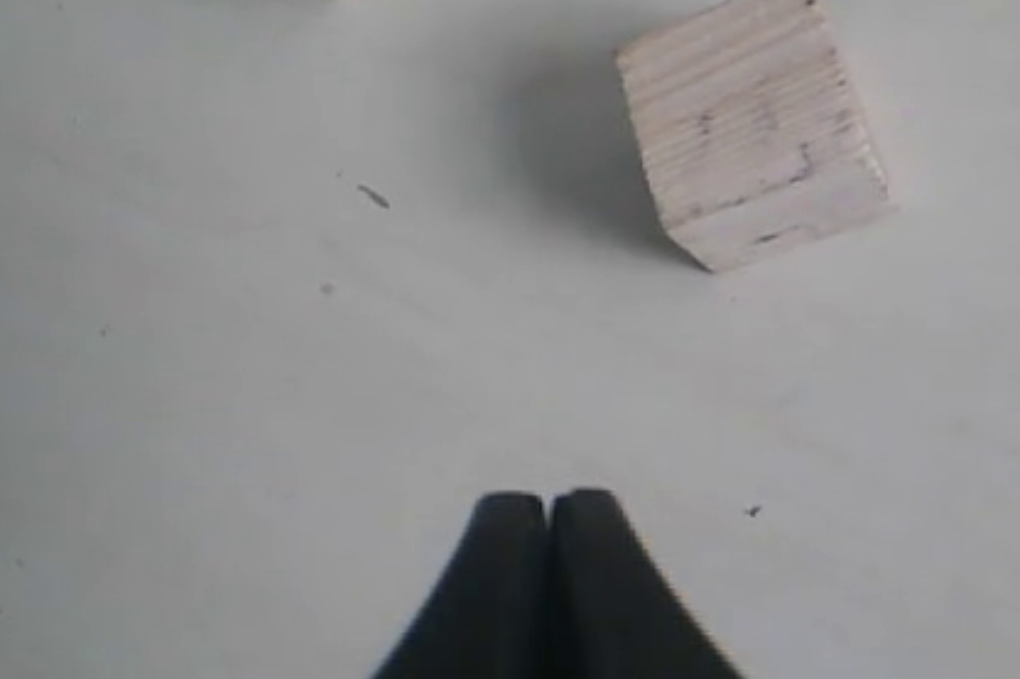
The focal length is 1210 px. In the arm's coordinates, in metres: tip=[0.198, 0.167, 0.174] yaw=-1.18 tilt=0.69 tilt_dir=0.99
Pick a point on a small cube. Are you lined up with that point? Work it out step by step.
Small cube: at (746, 116)
Where the gripper would land if lowered vertically: (857, 533)
Gap right in the image: about -0.016 m
Gap up in the image: about 0.095 m
Image right, in the arm's axes = (cos(yaw), sin(yaw)) = (cos(-1.18), sin(-1.18)) = (0.381, -0.925)
Image up, in the arm's axes = (-sin(yaw), cos(yaw)) = (0.925, 0.381)
Move = gap right * image right + gap up * image up = -0.016 * (0.381, -0.925) + 0.095 * (0.925, 0.381) = (0.082, 0.051) m
Goal = tip + move = (0.198, 0.167) + (0.082, 0.051) = (0.280, 0.218) m
Distance to move = sqrt(0.082^2 + 0.051^2) = 0.097 m
Lined up (within 0.02 m)? 0.097 >= 0.02, so no
